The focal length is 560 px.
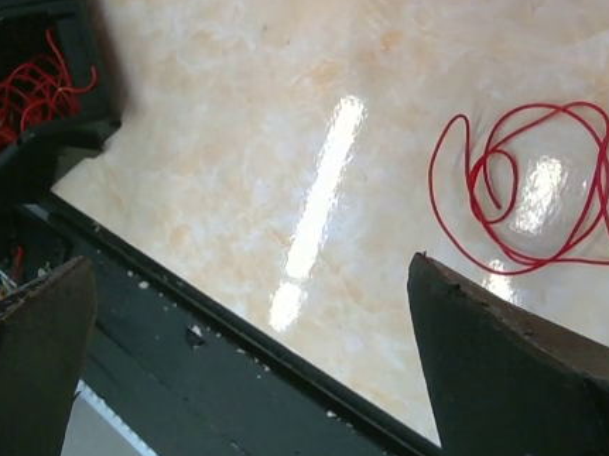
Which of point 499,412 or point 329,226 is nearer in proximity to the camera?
point 499,412

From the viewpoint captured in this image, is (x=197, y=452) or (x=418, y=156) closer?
(x=418, y=156)

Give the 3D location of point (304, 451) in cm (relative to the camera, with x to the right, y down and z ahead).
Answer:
(-0.1, 14.3, 36.6)

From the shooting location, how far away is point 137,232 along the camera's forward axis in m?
0.450

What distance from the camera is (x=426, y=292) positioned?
13.7 centimetres

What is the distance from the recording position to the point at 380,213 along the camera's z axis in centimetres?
33.8

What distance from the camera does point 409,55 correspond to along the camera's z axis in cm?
32.5

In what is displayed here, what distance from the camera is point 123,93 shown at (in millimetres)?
456

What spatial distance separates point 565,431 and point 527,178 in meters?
0.237

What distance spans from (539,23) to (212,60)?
0.734 ft

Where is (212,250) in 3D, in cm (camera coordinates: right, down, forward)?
(-6.8, 1.6, 40.8)

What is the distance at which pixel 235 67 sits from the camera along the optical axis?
1.288 ft

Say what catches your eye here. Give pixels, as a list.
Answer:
- red wire [550,188]

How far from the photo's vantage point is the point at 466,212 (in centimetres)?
31.1

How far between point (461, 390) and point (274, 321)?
27.2 cm

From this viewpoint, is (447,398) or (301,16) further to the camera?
(301,16)

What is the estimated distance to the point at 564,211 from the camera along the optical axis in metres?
0.286

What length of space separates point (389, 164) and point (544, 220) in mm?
91
